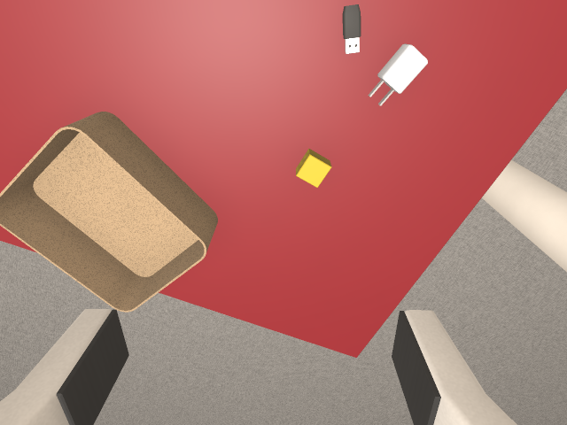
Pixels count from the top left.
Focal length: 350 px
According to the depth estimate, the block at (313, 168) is 340 millimetres from the camera.
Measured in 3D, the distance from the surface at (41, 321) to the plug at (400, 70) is 1533 millimetres.
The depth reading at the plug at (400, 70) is 294 millimetres.
